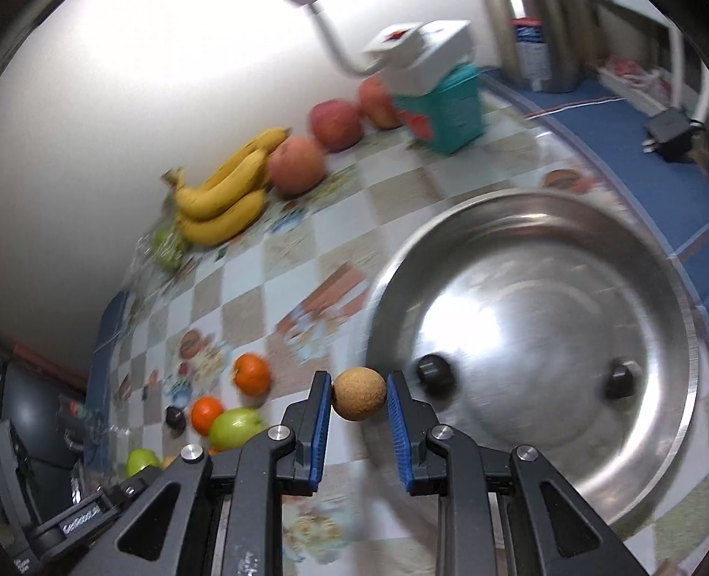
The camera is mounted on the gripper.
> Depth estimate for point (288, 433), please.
Around 7.5 centimetres.
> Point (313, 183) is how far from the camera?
Around 32.7 centimetres.
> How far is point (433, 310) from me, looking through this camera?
Around 19.6 centimetres.
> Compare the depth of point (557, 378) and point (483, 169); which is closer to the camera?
Point (557, 378).
